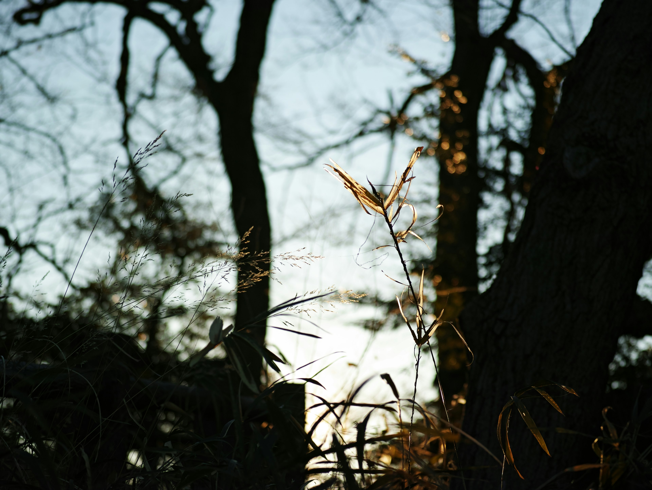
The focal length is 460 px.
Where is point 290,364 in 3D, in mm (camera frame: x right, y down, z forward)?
(-87, 294, 1118)

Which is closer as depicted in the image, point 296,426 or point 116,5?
point 296,426

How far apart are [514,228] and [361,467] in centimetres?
406

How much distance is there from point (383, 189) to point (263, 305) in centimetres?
157

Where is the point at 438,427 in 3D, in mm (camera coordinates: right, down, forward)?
(305, 495, 1238)

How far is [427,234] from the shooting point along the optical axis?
201 inches

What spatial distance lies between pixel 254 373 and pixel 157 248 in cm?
112

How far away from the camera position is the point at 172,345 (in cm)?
579

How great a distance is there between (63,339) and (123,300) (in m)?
0.15

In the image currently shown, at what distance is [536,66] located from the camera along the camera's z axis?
484 centimetres

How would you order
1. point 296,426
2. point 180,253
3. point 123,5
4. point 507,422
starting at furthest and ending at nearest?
point 180,253, point 123,5, point 296,426, point 507,422

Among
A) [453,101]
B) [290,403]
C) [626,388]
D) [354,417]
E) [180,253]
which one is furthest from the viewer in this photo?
[180,253]

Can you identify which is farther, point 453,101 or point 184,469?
point 453,101

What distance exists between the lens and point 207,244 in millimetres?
7621

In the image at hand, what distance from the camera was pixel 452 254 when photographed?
4668 millimetres

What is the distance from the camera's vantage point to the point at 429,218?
205 inches

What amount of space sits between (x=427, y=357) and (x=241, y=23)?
14.5 feet

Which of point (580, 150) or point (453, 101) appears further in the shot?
point (453, 101)

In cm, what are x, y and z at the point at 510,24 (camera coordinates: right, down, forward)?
(208, -249, 514)

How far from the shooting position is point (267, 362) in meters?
0.93

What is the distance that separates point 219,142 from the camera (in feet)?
17.7

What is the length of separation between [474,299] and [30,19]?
6585 mm

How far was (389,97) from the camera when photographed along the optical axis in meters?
4.89
